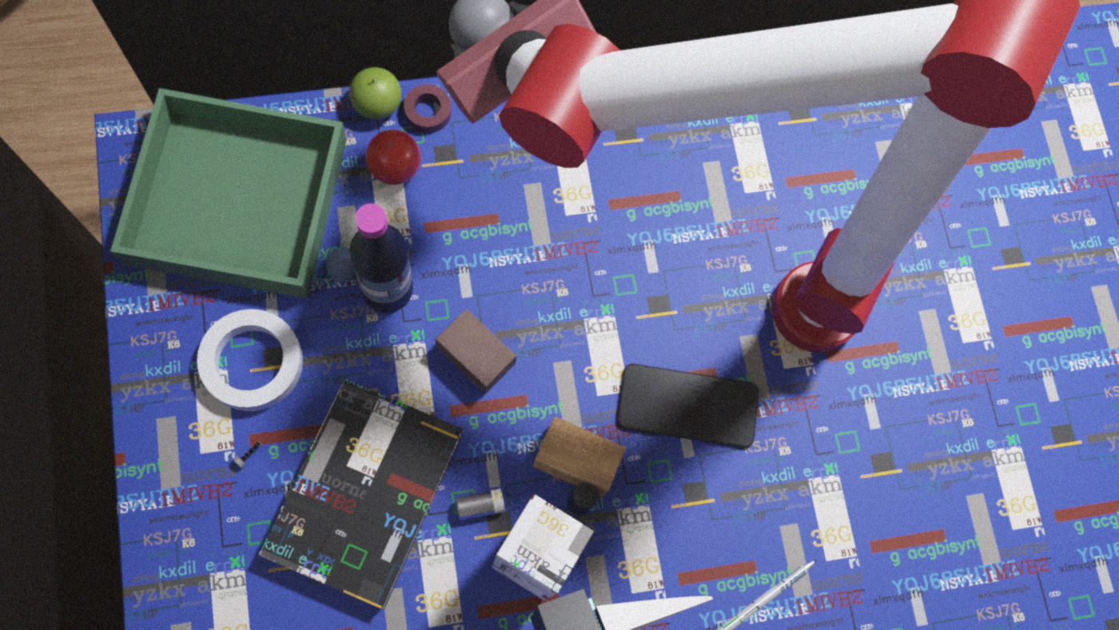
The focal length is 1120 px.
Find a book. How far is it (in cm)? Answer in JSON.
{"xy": [363, 493], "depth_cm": 121.7}
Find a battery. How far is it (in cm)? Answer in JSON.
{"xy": [480, 504], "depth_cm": 122.9}
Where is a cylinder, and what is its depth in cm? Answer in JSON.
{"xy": [583, 499], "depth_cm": 118.9}
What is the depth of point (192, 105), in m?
1.322
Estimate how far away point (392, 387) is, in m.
1.283
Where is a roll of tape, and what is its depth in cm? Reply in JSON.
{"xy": [428, 95], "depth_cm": 137.3}
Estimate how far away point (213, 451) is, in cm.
124.8
